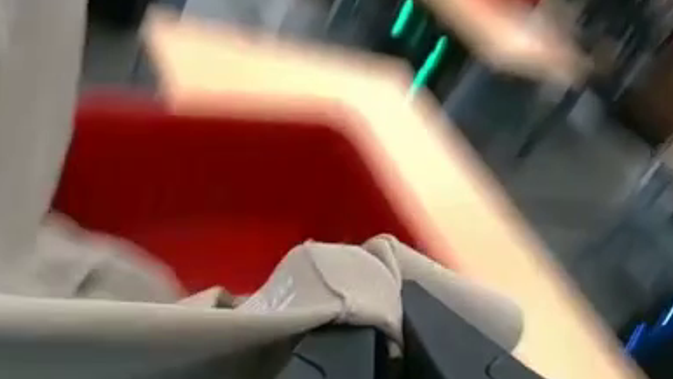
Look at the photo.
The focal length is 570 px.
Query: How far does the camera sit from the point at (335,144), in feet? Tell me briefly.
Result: Looking through the camera, the point at (335,144) is about 3ft away.
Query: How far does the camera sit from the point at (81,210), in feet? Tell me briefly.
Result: Looking through the camera, the point at (81,210) is about 2ft away.
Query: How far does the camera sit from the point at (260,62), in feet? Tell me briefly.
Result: Looking through the camera, the point at (260,62) is about 4ft away.
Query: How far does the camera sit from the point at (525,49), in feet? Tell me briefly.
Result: Looking through the camera, the point at (525,49) is about 9ft away.
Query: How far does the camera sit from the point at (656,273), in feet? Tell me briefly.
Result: Looking through the camera, the point at (656,273) is about 9ft away.
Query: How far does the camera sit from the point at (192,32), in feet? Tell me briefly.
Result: Looking through the camera, the point at (192,32) is about 4ft away.
